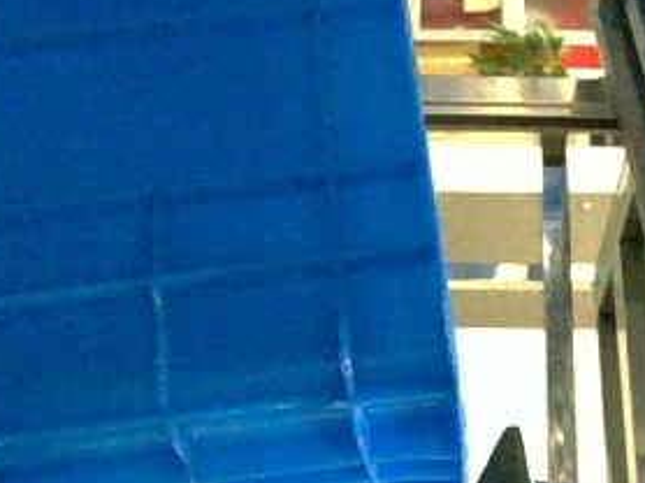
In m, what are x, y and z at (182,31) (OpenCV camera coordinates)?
(-0.043, -0.066, 0.304)

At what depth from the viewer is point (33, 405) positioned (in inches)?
10.05

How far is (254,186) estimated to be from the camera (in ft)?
0.898

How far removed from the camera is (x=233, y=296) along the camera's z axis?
0.260 meters

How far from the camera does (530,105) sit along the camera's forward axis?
3.762 feet

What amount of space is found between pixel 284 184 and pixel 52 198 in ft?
0.211

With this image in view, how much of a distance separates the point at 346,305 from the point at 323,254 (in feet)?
0.056

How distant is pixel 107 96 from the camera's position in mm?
295

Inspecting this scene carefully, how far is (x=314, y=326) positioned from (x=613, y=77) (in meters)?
0.988

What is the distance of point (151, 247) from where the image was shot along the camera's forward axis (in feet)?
0.883

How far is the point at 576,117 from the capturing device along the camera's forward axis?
1.149 meters

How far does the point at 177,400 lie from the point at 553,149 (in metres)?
1.049

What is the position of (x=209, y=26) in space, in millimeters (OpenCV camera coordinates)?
(-34, -68, 305)

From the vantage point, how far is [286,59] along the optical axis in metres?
0.296

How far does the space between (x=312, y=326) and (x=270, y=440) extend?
0.036 meters

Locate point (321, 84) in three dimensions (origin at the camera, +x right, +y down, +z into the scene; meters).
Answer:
(0.000, -0.048, 0.289)

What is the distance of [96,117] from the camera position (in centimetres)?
29.1

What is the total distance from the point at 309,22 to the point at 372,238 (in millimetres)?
82
